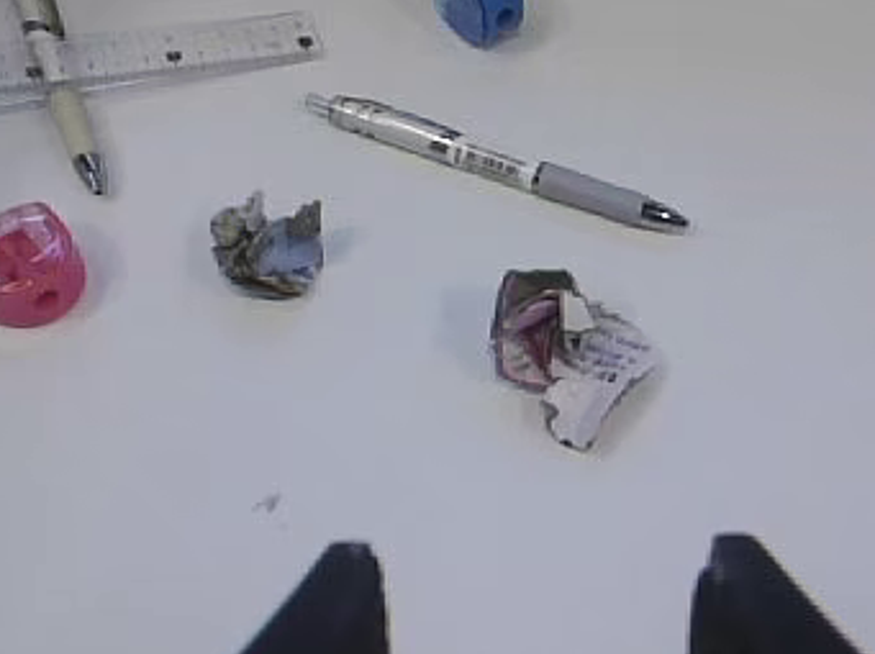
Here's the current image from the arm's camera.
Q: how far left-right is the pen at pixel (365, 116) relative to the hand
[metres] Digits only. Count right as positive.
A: -0.054
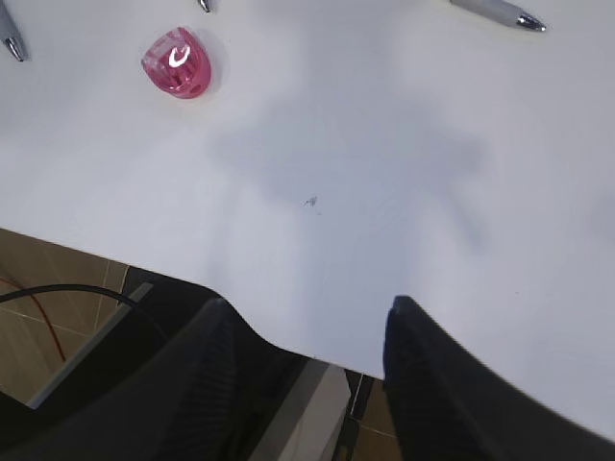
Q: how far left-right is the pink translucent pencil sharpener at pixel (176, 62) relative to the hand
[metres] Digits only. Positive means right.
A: -0.076
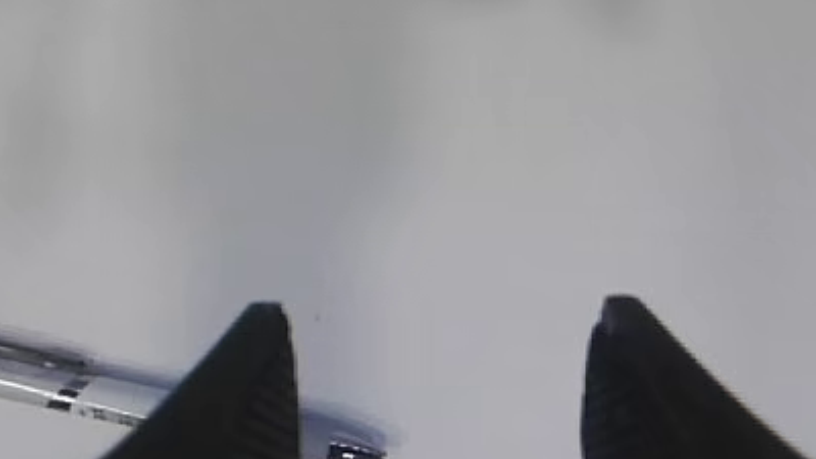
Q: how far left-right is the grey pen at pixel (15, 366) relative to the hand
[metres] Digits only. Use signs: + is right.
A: -0.117
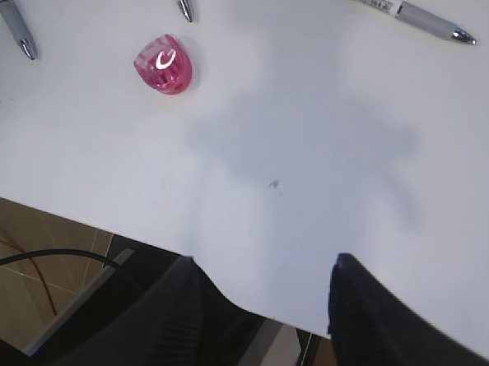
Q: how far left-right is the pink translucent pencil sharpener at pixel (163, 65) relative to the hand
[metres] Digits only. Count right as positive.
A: -0.068
